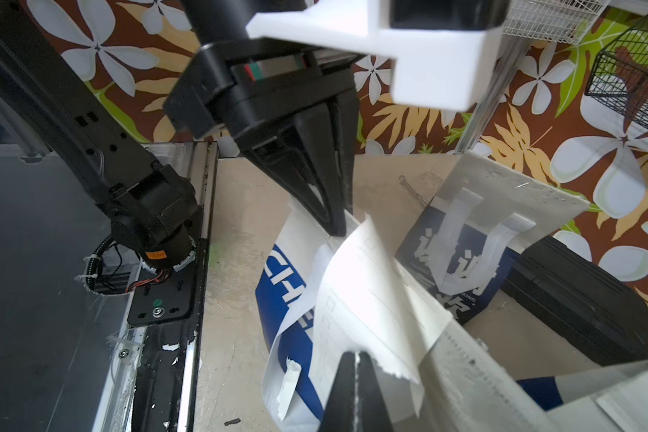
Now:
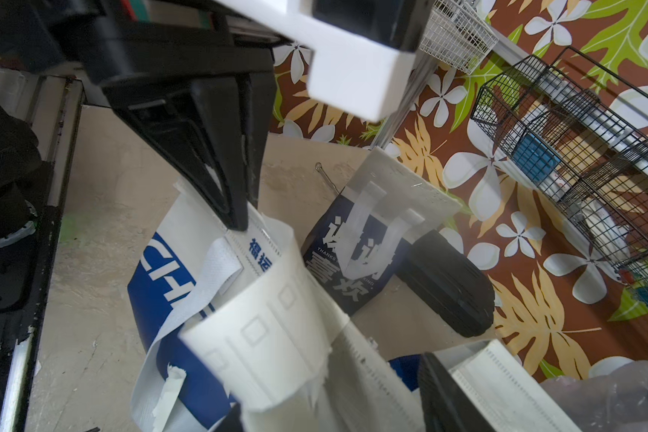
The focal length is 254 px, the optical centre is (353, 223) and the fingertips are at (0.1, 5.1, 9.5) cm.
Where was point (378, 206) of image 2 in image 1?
[473, 214]
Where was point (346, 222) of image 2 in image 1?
[437, 234]
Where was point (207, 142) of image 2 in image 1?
[309, 163]
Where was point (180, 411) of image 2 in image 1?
[297, 402]
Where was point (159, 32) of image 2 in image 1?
[270, 83]
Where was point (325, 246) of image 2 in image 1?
[417, 260]
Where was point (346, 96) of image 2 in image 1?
[432, 91]
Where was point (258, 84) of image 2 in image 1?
[344, 102]
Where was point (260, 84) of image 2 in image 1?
[346, 102]
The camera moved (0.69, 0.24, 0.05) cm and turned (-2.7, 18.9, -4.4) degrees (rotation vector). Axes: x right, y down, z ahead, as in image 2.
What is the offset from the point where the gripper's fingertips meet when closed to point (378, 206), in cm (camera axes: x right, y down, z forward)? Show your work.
Same point in image 1: (473, 214)
Lens distortion: small
Corrected for the turn = (473, 214) rotated by (2.7, -18.9, 4.4) degrees = (382, 209)
Shift in x = 382 - 378 = 4 px, too small to triangulate
Depth ~ 32.7 cm
Right of the camera ~ 3.2 cm
Down from the camera ~ -1.9 cm
From the fingertips = (right, down, depth) - fingertips = (3.2, -1.9, 32.7) - (0.1, 5.1, 9.5) = (3.1, -7.0, 23.2) cm
Would closing now pinch that exact spot? no
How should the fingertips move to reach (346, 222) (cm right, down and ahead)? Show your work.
Same point in image 1: (437, 234)
Lens distortion: small
Corrected for the turn = (437, 234) rotated by (2.7, -18.9, 4.4) degrees = (350, 225)
Shift in x = 350 - 346 = 4 px, too small to triangulate
Depth ~ 33.7 cm
Right of the camera ~ -1.0 cm
Down from the camera ~ 0.0 cm
From the fingertips = (right, down, depth) - fingertips = (-1.0, 0.0, 33.7) - (0.1, 5.1, 9.5) = (-1.1, -5.1, 24.2) cm
Would closing now pinch that exact spot? no
